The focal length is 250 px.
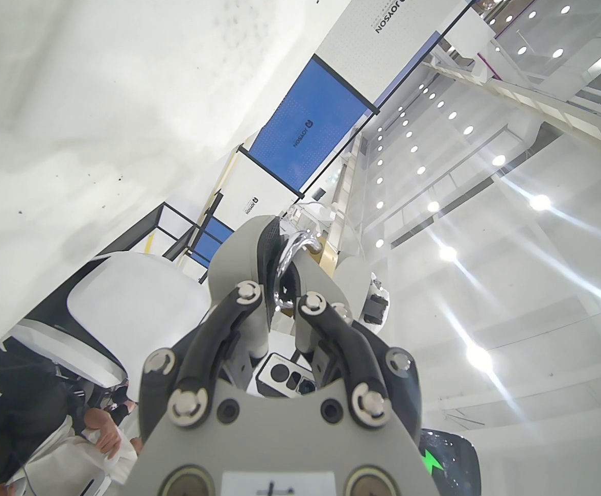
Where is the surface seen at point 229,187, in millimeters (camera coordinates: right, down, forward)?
(-1193, -1007, 4000)

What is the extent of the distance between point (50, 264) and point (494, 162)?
10.581m

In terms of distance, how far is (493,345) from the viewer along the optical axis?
22.481 feet

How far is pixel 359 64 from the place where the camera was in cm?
243.5

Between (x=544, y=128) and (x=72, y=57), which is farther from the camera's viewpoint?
(x=544, y=128)

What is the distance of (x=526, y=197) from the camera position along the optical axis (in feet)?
23.415

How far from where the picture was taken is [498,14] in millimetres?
7671

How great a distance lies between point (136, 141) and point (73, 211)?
69mm

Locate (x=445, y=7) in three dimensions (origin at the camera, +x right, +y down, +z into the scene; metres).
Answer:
(1.280, -2.100, 1.981)

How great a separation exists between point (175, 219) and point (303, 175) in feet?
5.794

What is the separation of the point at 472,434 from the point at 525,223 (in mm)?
5978

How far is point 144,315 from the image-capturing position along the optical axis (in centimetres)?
39.7

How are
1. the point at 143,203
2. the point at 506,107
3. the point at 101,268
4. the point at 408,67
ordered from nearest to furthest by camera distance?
the point at 143,203 → the point at 101,268 → the point at 408,67 → the point at 506,107

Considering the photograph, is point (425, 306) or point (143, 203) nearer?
point (143, 203)

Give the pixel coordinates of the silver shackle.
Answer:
(295, 248)

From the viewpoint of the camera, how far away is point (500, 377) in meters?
6.392

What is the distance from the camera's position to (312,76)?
258.6 centimetres

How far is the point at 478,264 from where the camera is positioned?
781.5 cm
